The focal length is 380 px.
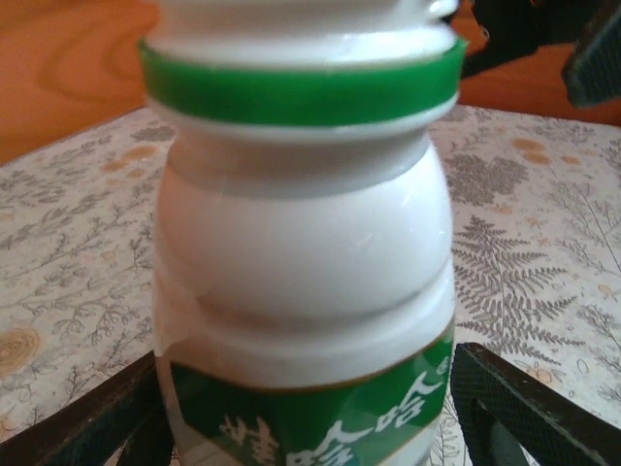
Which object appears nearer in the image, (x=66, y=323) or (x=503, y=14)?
(x=503, y=14)

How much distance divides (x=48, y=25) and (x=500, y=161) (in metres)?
0.601

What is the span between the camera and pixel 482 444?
0.078 m

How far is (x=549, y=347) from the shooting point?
0.764 ft

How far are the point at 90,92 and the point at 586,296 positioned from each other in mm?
660

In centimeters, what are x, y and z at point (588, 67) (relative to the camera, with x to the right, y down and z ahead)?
(7.6, -4.5, 10.3)

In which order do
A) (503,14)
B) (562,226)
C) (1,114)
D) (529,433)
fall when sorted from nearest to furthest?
(529,433), (503,14), (562,226), (1,114)

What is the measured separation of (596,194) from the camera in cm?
38.0

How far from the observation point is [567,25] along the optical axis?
179 millimetres

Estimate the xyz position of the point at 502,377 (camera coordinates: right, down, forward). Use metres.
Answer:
(0.036, 0.028, 0.072)

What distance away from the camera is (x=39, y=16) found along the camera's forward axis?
0.482 meters

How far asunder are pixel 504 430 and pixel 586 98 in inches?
3.63

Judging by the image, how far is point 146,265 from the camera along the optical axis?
297mm

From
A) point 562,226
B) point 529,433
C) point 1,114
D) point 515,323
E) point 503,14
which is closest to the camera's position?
point 529,433

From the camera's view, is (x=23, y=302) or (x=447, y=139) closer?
(x=23, y=302)

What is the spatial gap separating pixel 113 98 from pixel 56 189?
0.898 ft

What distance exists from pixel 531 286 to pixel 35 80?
618 mm

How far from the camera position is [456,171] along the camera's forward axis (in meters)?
0.421

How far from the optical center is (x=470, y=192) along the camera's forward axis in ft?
1.260

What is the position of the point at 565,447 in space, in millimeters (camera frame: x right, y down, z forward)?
(37, 31, 54)

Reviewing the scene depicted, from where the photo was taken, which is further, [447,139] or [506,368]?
[447,139]

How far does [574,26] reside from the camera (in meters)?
0.176

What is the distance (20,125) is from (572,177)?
676 millimetres
